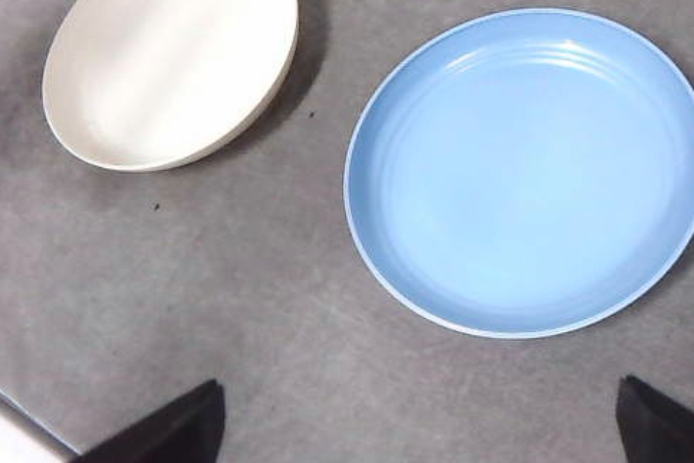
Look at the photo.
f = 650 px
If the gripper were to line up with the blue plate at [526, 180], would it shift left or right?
right
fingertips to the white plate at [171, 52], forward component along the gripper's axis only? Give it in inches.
15.6
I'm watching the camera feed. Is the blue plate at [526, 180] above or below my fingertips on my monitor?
above
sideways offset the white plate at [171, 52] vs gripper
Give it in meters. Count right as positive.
-0.184
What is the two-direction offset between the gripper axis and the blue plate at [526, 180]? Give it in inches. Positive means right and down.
[2.4, 1.2]
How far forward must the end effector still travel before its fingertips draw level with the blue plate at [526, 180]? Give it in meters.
0.260
